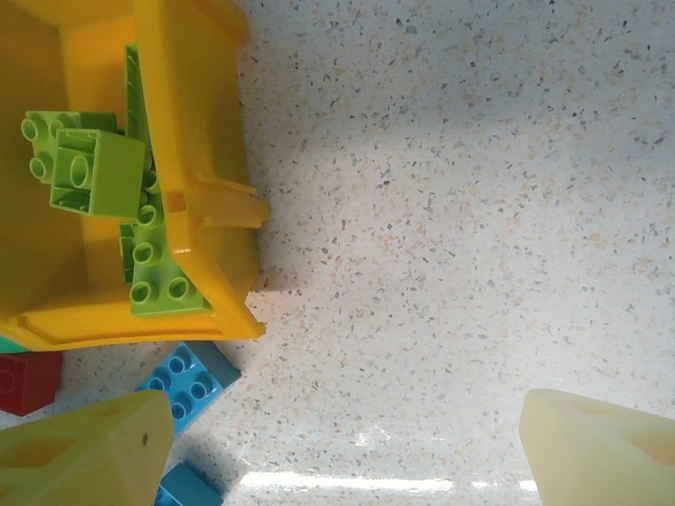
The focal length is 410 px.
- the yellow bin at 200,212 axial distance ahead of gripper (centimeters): 6.0
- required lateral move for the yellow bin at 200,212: left
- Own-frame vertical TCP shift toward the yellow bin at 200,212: up
